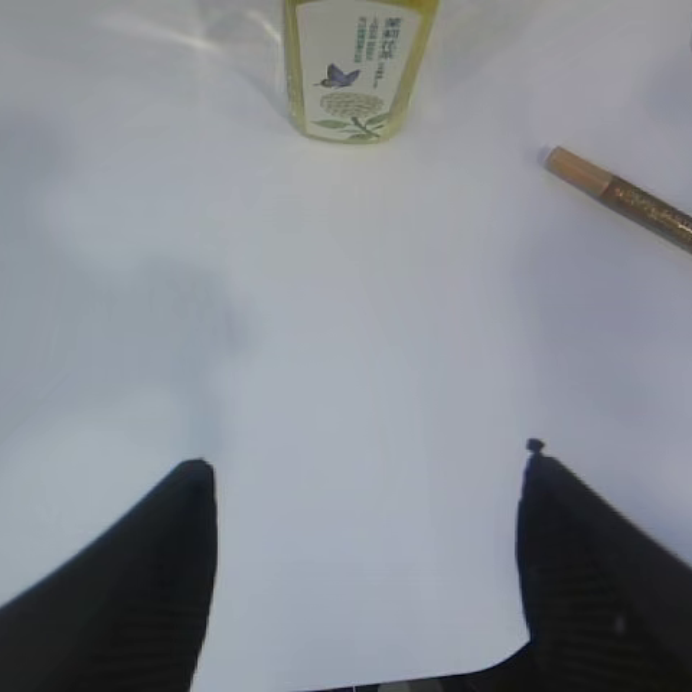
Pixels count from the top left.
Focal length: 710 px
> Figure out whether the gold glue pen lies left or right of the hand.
right
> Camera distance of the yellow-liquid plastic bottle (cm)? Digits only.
27.3
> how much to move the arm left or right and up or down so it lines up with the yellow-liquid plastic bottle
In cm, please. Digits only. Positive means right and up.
-0.3, +7.2
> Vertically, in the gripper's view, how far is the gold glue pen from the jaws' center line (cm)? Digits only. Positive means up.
+0.5
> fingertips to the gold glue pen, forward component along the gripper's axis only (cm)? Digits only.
26.2
